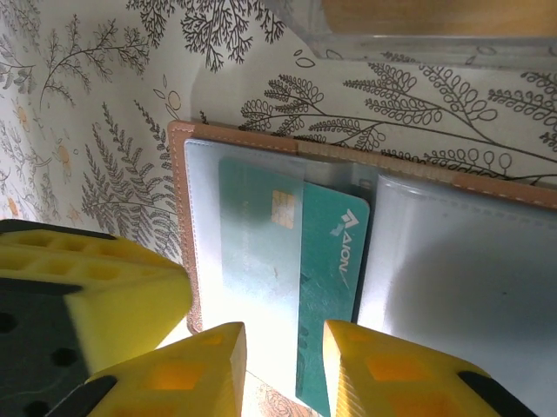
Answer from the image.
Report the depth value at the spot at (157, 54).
~0.130 m
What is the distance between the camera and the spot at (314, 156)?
~0.097 m
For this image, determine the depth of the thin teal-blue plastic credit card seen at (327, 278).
~0.101 m
